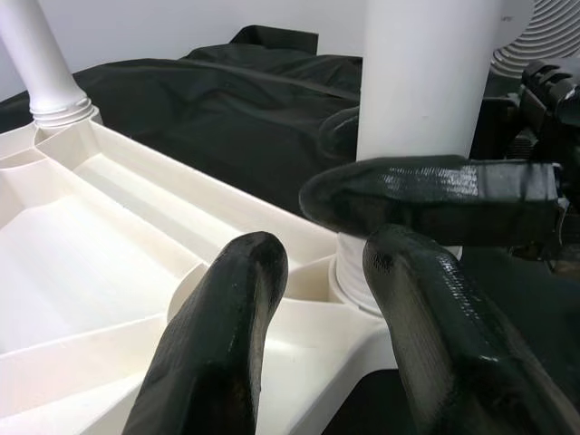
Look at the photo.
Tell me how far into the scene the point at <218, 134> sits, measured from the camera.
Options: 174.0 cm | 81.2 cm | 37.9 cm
37.9 cm
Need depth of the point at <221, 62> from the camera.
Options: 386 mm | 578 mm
578 mm
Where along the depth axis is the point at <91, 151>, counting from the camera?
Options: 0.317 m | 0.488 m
0.317 m
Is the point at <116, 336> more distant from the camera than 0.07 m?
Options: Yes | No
Yes
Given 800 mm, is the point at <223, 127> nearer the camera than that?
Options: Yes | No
Yes
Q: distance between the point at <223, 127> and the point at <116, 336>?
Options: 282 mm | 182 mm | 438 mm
282 mm
